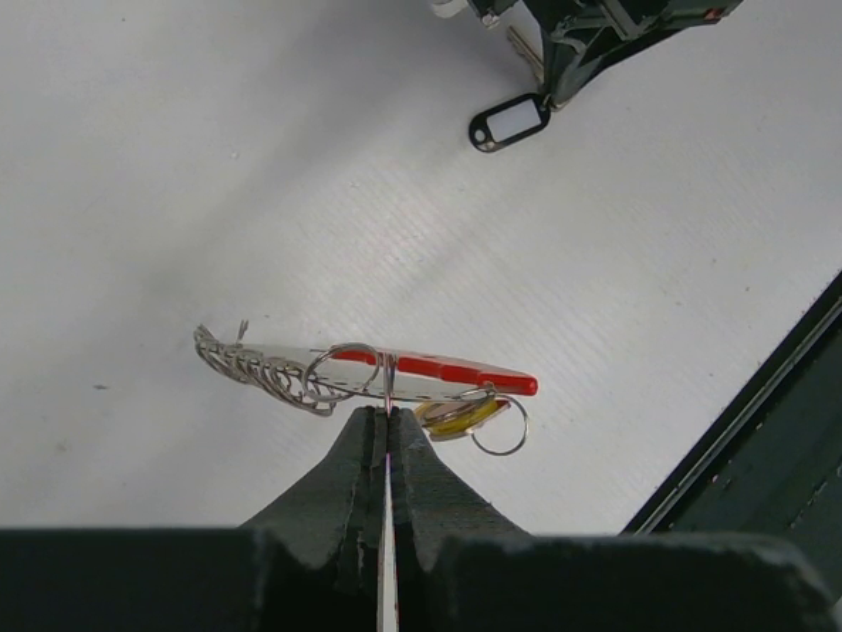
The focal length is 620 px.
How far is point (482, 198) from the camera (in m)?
0.343
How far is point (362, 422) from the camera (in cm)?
12.9
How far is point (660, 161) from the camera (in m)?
0.364
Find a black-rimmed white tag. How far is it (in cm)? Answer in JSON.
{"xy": [514, 120], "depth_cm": 34.4}
